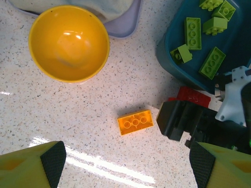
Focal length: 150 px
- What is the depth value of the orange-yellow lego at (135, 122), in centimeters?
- 28 cm
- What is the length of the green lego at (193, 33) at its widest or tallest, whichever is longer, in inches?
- 3 in
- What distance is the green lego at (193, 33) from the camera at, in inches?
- 12 in
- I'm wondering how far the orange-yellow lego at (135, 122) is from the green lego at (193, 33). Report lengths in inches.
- 8 in
